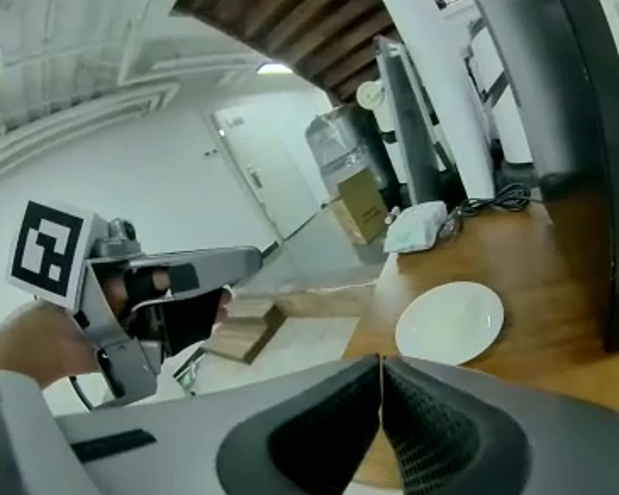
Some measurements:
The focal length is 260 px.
(1) Compute the depth of the surface at (187,189) in camera coordinates. Answer in feet. Reply in plain English.
Solution: That's 12.4 ft.
(2) Which is further into the scene, the surface at (239,222) or the surface at (582,344)? Reply in plain English.
Solution: That's the surface at (239,222).
(3) I'd like the distance from the camera to the surface at (475,385). Answer in feet. Reply in plain English.
Solution: 0.2 ft or so.
(4) Give me the depth of the surface at (584,367). Answer in feet. Reply in plain English.
Solution: Somewhere near 0.5 ft.
(5) Give me the depth of the surface at (275,50). Answer in feet. Reply in plain English.
Solution: Roughly 9.1 ft.
(6) How far back from the lens is the surface at (367,148) (feet)? Reply in plain English.
Solution: Maybe 8.1 ft.
